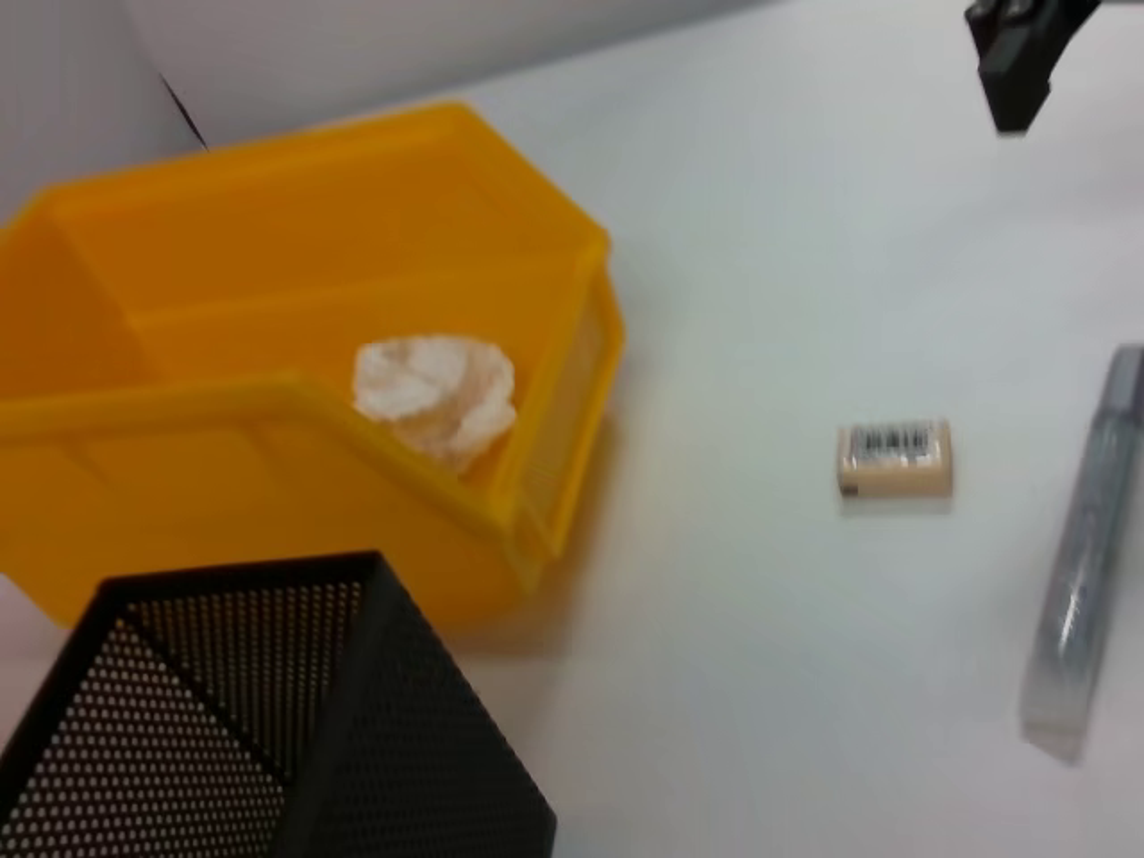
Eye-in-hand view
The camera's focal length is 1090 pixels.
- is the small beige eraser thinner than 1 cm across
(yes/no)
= No
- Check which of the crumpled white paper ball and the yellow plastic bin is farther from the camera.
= crumpled white paper ball
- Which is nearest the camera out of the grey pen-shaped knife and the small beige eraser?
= grey pen-shaped knife
